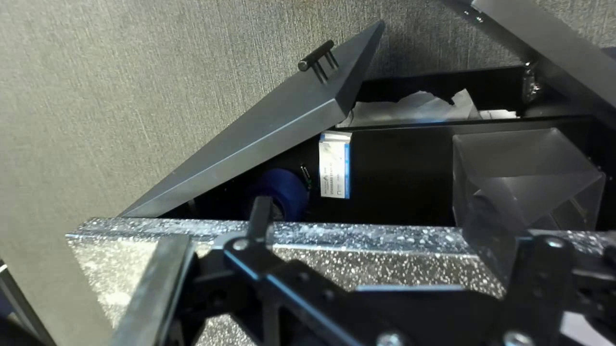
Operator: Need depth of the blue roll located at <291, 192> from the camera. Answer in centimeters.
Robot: 66
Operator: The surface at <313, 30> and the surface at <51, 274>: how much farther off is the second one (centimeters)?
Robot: 97
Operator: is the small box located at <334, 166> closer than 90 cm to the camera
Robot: yes
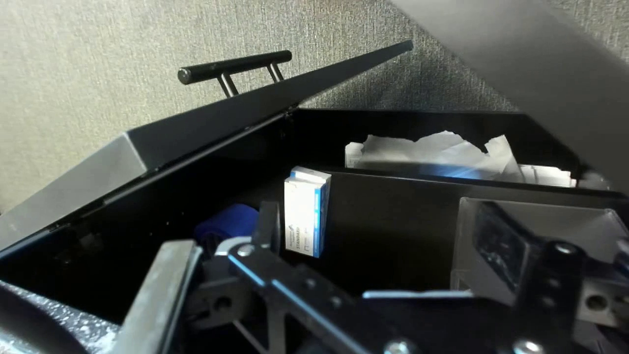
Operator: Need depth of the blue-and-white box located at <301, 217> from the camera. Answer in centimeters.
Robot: 52
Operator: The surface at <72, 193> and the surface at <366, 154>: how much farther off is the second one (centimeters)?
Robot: 62
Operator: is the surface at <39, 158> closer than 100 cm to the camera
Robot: no
